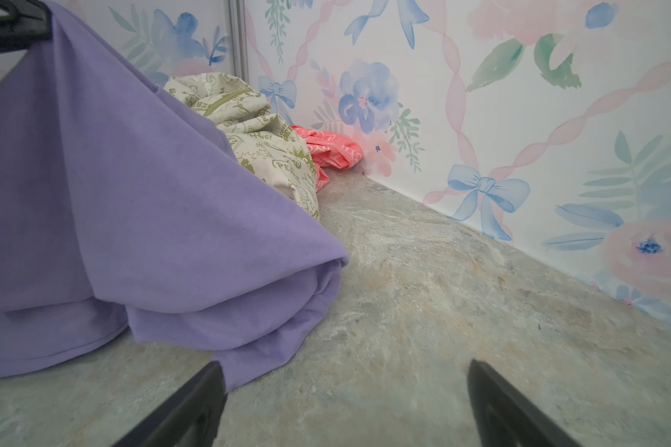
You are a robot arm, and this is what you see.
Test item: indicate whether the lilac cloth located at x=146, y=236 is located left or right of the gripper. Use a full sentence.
The lateral correction needed for the lilac cloth located at x=146, y=236 is to the left.
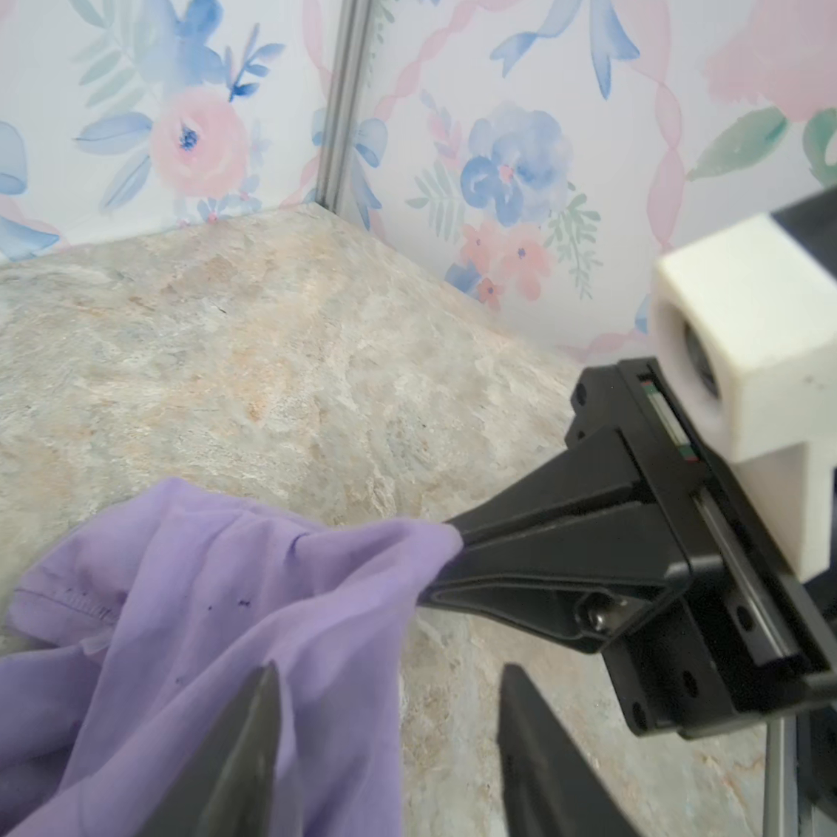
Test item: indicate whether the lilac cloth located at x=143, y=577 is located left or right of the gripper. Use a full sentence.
The lateral correction needed for the lilac cloth located at x=143, y=577 is to the left.
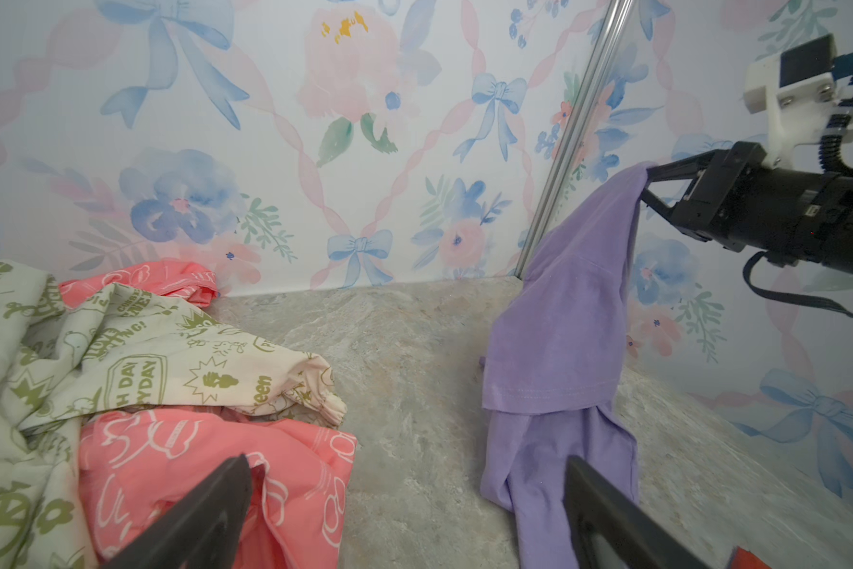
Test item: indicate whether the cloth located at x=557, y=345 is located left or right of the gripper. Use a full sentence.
The lateral correction needed for the cloth located at x=557, y=345 is to the right.
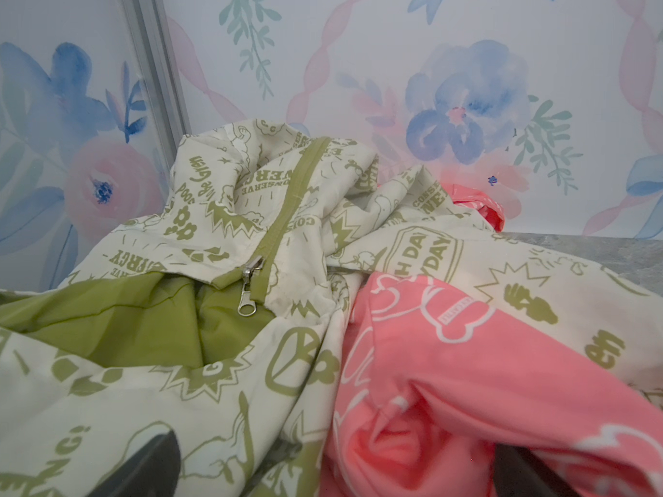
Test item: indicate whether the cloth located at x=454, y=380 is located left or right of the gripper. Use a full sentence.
The lateral correction needed for the cloth located at x=454, y=380 is to the right.
